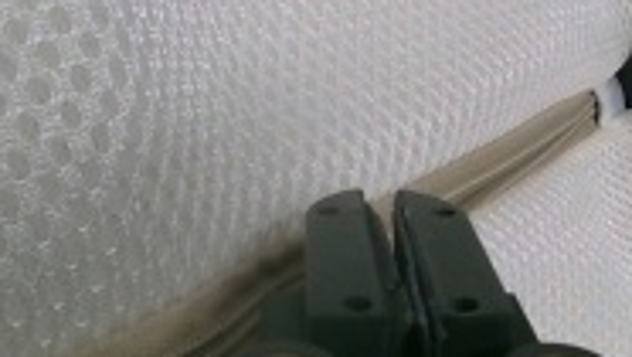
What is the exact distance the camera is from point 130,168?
0.104 meters

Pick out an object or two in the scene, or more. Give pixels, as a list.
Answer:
- white mesh laundry bag (11, 56)

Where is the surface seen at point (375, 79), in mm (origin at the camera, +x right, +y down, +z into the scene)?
(12, -19, 145)

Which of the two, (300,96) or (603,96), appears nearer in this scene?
(300,96)

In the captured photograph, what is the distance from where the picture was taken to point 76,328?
84 mm

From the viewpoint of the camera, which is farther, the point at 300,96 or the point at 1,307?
the point at 300,96

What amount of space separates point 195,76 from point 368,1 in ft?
0.155

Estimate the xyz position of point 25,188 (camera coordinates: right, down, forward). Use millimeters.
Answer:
(-32, 1, 80)

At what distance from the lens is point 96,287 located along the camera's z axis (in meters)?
0.086

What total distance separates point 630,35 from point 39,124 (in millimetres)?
197

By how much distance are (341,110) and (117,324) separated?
6.0 centimetres

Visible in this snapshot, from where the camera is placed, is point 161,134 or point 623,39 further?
point 623,39

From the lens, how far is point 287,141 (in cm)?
11.2

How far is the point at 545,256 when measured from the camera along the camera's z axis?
0.178 meters

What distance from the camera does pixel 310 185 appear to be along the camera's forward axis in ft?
0.378

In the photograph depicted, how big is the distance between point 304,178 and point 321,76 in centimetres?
2.8

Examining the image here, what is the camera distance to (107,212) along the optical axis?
0.287 feet

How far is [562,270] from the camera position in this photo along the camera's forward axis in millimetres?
181
